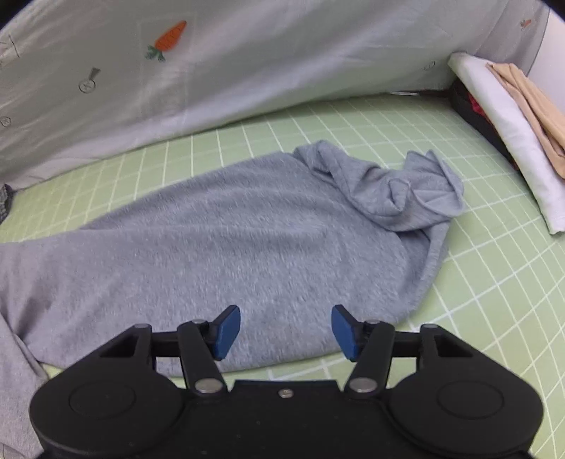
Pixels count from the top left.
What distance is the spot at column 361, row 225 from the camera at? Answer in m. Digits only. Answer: 0.243
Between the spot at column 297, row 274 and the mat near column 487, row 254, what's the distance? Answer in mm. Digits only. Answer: 213
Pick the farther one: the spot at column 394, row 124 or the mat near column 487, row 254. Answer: spot at column 394, row 124
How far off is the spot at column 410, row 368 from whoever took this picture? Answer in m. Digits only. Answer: 0.161
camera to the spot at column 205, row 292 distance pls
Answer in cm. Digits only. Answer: 20.6
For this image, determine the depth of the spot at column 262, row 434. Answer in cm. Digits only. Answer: 4.1
